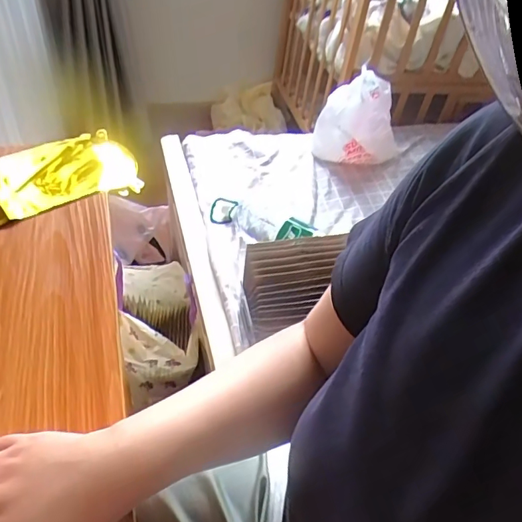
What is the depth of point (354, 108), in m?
1.173
